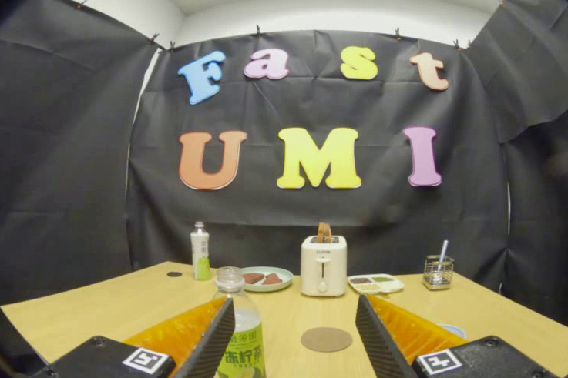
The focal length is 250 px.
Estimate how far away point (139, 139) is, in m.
0.935
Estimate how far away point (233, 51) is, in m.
1.048
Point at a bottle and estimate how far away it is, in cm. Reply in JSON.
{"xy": [240, 339], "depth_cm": 19.5}
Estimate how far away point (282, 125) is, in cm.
100.5
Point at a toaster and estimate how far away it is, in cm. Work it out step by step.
Pixel: (324, 265)
Edge pixels: (300, 265), (346, 265)
Apparent size = 346 - 300 = 46 px
Physical size ~ 11.9 cm
Distance from the camera = focal length * physical size / apparent size = 250 * 11.9 / 46 = 64.7 cm
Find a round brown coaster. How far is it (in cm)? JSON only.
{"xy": [327, 339], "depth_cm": 36.8}
